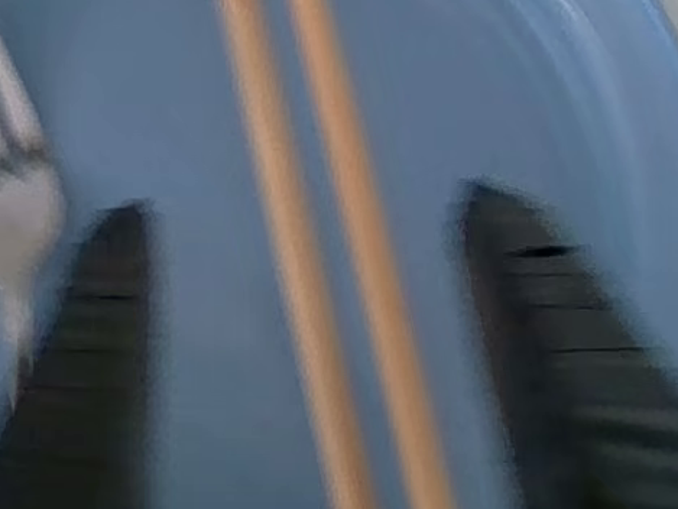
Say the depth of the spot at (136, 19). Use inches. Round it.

8 in.

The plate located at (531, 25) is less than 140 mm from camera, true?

No.

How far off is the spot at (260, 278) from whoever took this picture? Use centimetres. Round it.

21 cm.

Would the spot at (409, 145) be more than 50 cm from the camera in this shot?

No.

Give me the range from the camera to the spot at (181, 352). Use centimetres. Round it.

20 cm.

